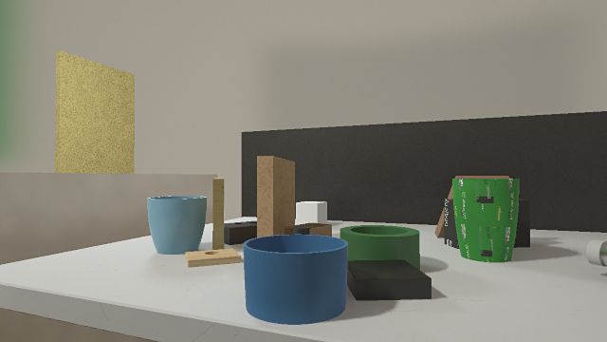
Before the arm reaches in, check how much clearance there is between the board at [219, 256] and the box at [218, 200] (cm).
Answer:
1 cm.
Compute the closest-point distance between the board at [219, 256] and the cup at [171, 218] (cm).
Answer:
3 cm.
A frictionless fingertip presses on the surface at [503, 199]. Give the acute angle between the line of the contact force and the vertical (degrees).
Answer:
87 degrees.
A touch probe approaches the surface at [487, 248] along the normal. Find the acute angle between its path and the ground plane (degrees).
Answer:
9 degrees.
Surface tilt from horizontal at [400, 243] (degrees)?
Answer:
90 degrees.
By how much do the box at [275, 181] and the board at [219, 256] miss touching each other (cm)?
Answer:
2 cm.
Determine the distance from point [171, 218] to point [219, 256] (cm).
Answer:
11 cm.
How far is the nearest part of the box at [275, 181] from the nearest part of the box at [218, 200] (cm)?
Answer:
7 cm.
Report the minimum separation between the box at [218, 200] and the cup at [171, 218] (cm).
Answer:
1 cm.
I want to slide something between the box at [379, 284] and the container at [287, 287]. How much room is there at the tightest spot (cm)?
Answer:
1 cm.
